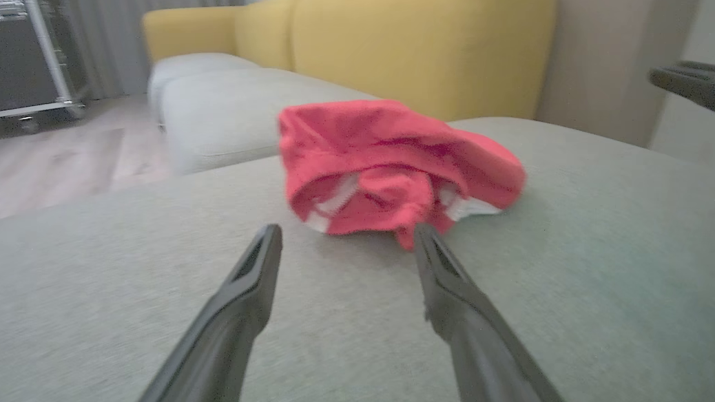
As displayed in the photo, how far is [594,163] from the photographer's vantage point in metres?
0.429

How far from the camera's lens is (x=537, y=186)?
361mm

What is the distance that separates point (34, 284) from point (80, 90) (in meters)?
2.925

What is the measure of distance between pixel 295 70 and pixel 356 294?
64.94 inches

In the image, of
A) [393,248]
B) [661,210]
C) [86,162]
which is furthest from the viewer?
[86,162]

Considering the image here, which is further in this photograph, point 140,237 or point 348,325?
point 140,237

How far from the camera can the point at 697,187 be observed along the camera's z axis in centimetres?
38.4

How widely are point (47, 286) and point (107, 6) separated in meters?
3.627

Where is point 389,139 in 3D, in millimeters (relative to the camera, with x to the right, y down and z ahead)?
(22, -43, 235)

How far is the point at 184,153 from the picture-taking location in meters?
0.655

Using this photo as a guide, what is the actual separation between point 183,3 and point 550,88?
3.376m

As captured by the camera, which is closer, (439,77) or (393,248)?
(393,248)

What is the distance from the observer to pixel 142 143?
68.94 inches

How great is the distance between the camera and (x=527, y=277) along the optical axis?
0.245 metres

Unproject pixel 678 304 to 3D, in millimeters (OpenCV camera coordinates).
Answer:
(224, 72, 231)

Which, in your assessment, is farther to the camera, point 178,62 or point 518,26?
point 178,62

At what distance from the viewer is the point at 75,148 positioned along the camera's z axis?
67.08 inches

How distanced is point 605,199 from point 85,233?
50.0 centimetres

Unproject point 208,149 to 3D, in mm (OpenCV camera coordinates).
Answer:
(-281, -98, 626)

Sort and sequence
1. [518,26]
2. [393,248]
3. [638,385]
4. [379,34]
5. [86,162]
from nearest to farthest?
1. [638,385]
2. [393,248]
3. [518,26]
4. [379,34]
5. [86,162]

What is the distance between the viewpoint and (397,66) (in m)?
0.946

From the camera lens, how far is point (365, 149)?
0.791ft

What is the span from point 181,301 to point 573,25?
1030mm
